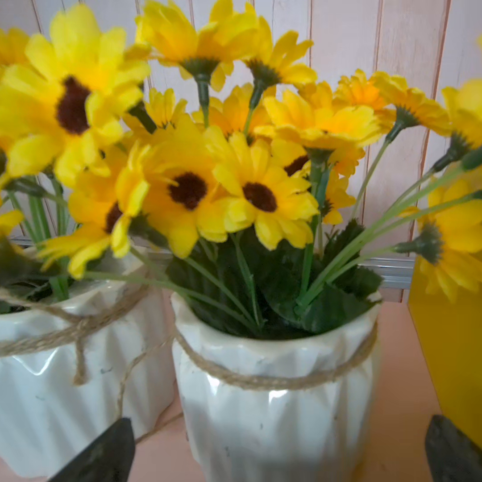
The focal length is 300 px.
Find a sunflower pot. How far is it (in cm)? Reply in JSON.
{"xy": [277, 443], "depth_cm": 10.3}
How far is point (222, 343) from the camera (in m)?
0.09
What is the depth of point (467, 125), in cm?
7.3
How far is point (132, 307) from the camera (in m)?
0.14
